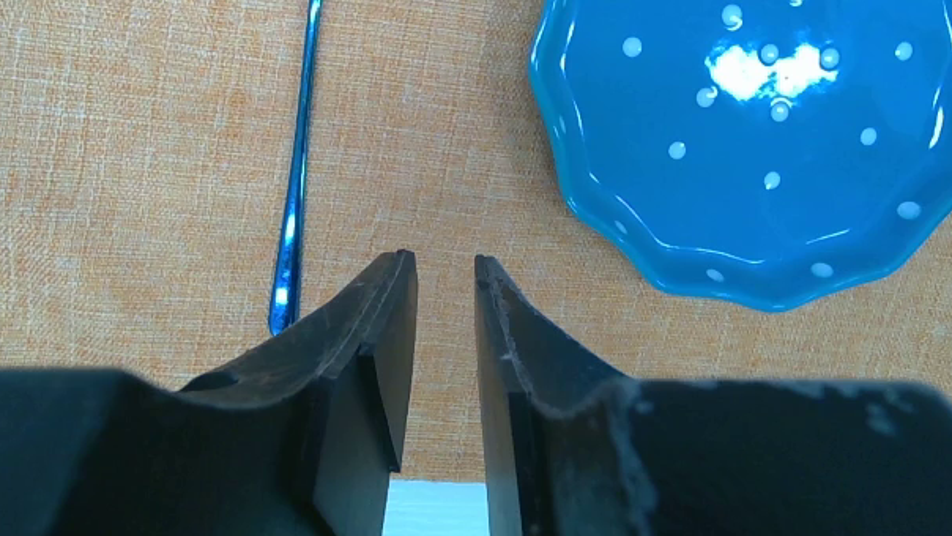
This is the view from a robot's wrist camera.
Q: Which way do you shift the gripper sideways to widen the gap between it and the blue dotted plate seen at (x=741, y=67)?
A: Left.
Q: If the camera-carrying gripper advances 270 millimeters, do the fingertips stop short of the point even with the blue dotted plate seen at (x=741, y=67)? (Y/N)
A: N.
